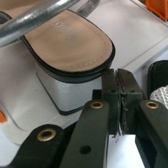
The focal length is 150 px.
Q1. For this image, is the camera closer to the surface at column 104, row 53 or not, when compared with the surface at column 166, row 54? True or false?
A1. True

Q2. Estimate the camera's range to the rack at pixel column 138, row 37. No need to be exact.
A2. 19 cm

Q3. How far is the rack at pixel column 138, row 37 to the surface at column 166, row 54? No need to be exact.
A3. 5 cm

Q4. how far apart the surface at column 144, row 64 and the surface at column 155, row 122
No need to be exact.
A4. 12 cm

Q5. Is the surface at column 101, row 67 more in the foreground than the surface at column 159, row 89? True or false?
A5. True

